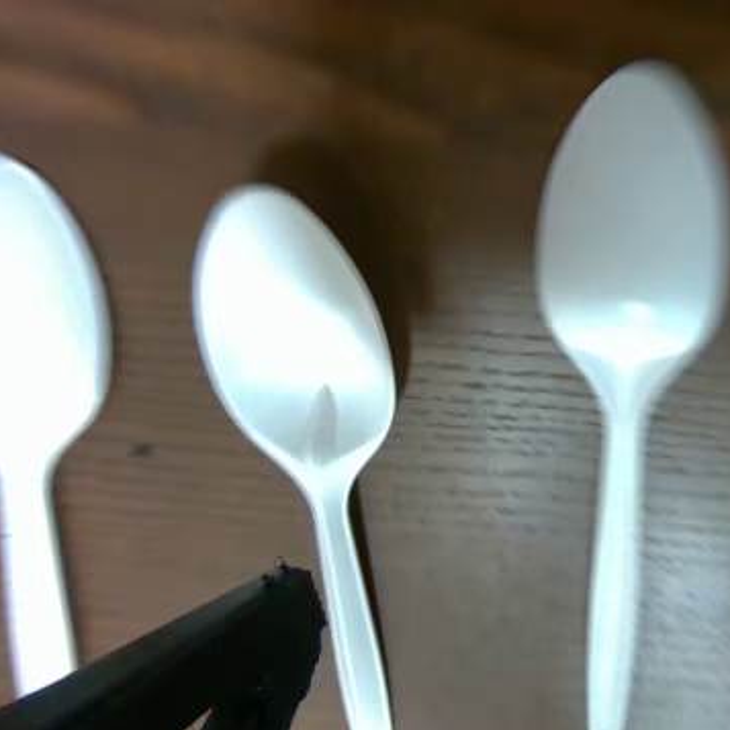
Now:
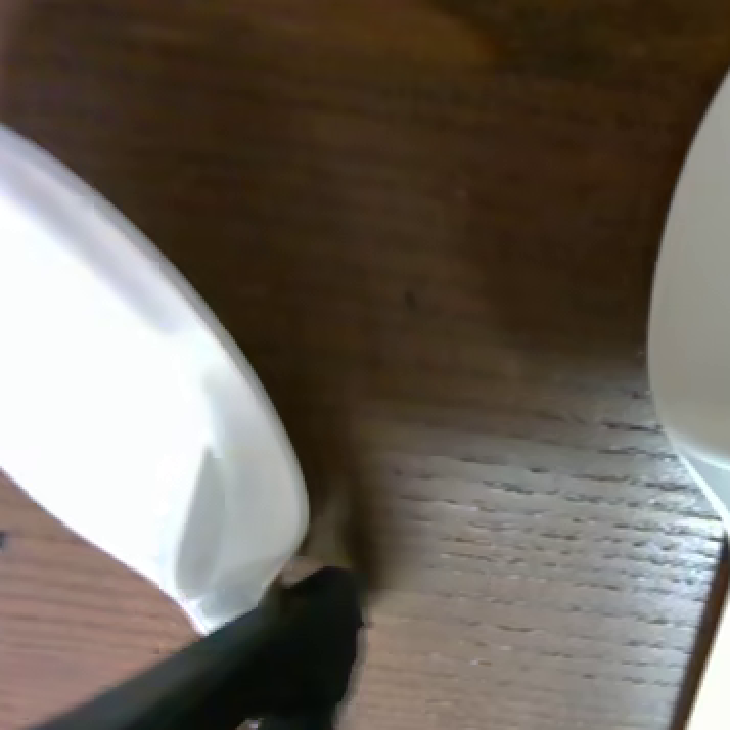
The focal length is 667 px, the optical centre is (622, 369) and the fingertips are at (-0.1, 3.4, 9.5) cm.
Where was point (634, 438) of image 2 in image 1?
[541, 345]
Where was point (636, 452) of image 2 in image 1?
[543, 354]
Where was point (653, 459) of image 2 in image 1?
[553, 358]
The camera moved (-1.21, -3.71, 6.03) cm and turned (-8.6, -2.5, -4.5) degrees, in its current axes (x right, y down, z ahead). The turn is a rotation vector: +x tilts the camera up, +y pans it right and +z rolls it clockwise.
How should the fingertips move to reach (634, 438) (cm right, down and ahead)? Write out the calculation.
Same point in image 1: (541, 345)
Lens distortion: small
Corrected for the turn = (541, 345) rotated by (8.6, 2.5, 4.5) degrees = (575, 239)
Parallax in y = 239 − 438 = -199 px
Pixels from centre = 239 − 369 = -130 px
Depth = (focal length × move down − pixels from centre × move ahead) / parallax = (667 × (-3.71) − (-130) × 6.03) / (-199) = (-2474.57 − (-783.9)) / (-199) = -1690.67 / (-199) = 8.5 cm
Right of the camera = (x − centre x) × depth / focal length = (634 − 622) × 8.5 / 667 = 0.2 cm
Down from the camera = (y − centre y) × depth / focal length = (438 − 369) × 8.5 / 667 = 0.9 cm
Offset = (right, down, depth) − fingertips = (0.2, 0.9, 8.5) − (-0.1, 3.4, 9.5) = (0.3, -2.5, -1.0) cm
Between the fingers? no
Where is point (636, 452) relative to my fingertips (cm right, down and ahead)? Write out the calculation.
Same point in image 1: (543, 354)
Lens distortion: small
Corrected for the turn = (543, 354) rotated by (8.6, 2.5, 4.5) degrees = (577, 248)
Parallax in y = 248 − 452 = -204 px
Pixels from centre = 248 − 369 = -121 px
Depth = (focal length × move down − pixels from centre × move ahead) / parallax = (667 × (-3.71) − (-121) × 6.03) / (-204) = (-2474.57 − (-729.63)) / (-204) = -1744.94 / (-204) = 8.6 cm
Right of the camera = (x − centre x) × depth / focal length = (636 − 622) × 8.6 / 667 = 0.2 cm
Down from the camera = (y − centre y) × depth / focal length = (452 − 369) × 8.6 / 667 = 1.1 cm
Offset = (right, down, depth) − fingertips = (0.2, 1.1, 8.6) − (-0.1, 3.4, 9.5) = (0.3, -2.3, -0.9) cm
Between the fingers? no
